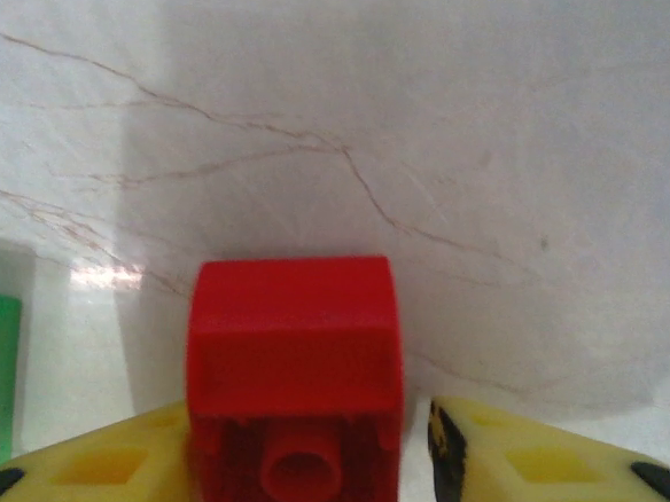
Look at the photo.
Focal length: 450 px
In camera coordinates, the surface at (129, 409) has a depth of 92 millimeters.
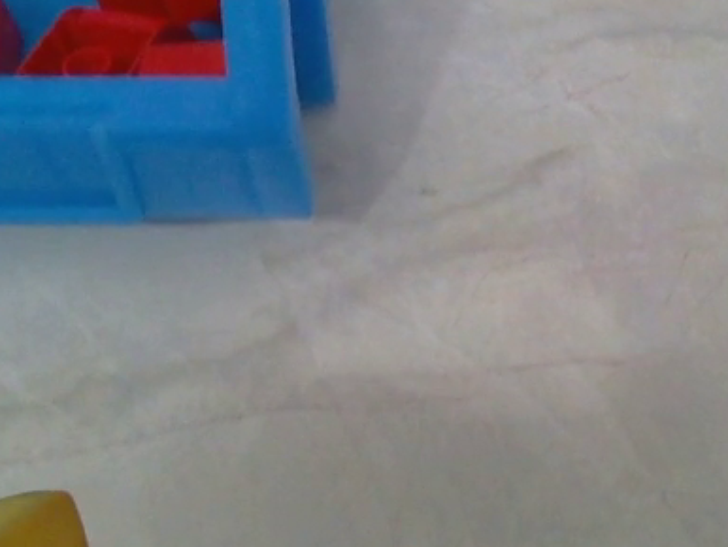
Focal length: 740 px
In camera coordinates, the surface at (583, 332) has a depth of 183 millimeters.
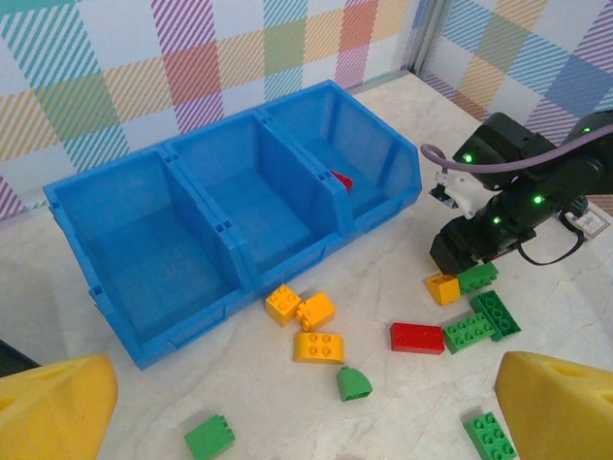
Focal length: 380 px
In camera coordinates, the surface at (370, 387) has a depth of 431 millimeters.
